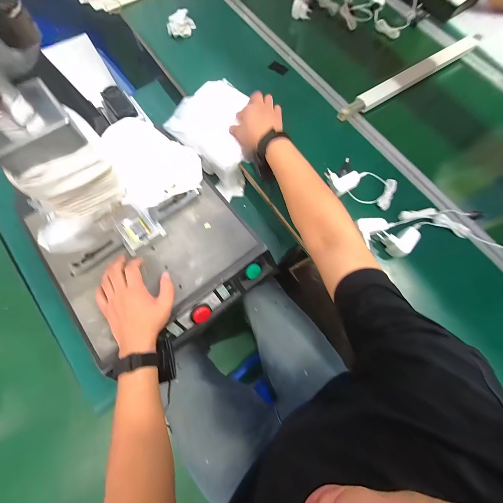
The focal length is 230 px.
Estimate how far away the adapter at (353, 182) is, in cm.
50.2
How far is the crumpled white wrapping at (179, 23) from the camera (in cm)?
66.6
